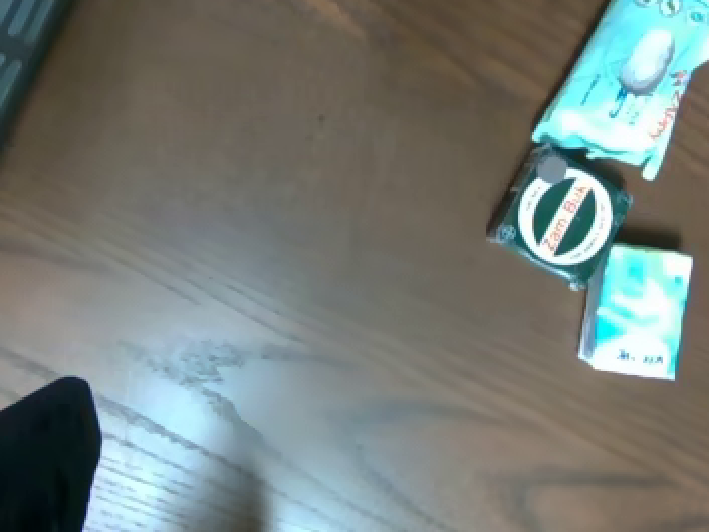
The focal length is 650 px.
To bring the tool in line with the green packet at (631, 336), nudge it right.
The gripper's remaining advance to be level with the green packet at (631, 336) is 230 millimetres.
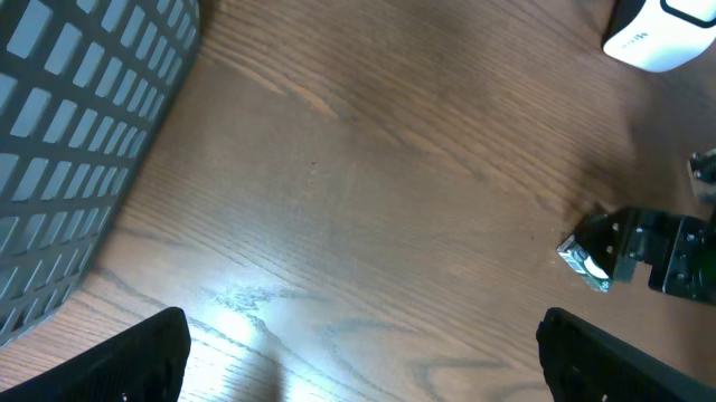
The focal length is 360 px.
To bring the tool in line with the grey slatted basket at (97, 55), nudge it left.
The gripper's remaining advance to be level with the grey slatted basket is 155 millimetres.
